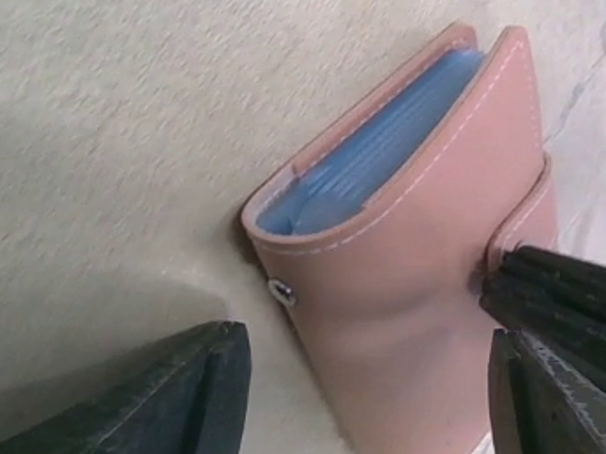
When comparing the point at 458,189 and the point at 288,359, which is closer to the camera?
the point at 458,189

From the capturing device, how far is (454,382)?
0.185 metres

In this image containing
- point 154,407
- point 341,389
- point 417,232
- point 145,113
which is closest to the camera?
point 154,407

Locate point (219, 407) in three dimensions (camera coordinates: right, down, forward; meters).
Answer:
(-0.014, 0.031, 0.135)

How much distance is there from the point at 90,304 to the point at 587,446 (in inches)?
3.26

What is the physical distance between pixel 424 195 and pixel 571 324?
0.125 ft

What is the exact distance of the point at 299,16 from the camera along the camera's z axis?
0.138 metres

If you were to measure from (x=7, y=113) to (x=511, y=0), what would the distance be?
12.5cm

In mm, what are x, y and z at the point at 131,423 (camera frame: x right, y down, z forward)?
(-20, 24, 96)

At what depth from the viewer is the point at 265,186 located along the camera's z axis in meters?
0.147

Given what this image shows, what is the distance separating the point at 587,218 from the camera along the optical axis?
0.888ft

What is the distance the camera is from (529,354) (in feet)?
0.390

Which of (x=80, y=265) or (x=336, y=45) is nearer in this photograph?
(x=80, y=265)

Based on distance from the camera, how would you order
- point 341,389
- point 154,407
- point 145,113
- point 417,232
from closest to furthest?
point 154,407 → point 145,113 → point 417,232 → point 341,389

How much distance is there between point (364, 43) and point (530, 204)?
0.177 ft

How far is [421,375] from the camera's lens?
174 mm

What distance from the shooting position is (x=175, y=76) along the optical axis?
12.5cm

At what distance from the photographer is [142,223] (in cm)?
13.2

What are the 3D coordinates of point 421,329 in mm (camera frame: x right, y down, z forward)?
(26, 22, 164)

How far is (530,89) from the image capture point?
16.2 centimetres

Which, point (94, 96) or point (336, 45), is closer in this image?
point (94, 96)

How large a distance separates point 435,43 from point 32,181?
92 mm

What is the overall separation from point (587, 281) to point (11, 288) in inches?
4.03
